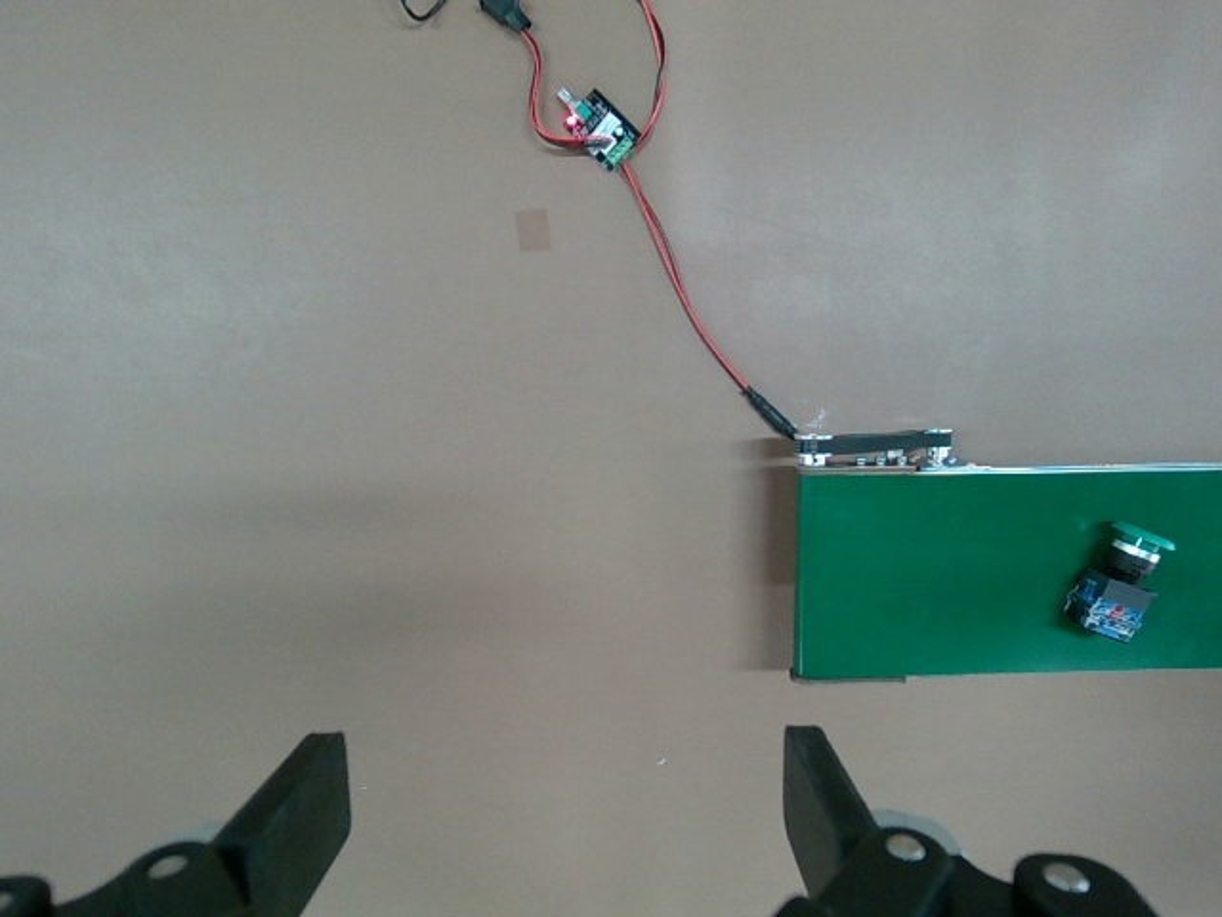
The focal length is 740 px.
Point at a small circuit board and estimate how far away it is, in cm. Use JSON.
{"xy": [596, 119], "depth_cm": 53.1}
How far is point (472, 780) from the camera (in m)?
0.614
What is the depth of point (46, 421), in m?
0.566
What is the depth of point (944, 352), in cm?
56.7
